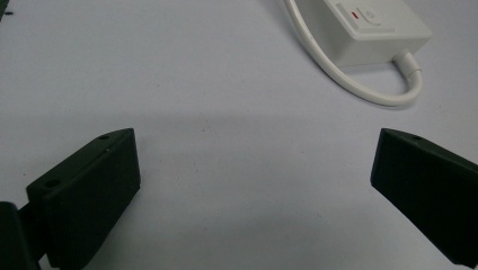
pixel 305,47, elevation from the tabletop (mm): 0
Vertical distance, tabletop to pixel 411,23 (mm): 24
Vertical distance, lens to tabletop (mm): 103
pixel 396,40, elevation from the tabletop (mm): 21
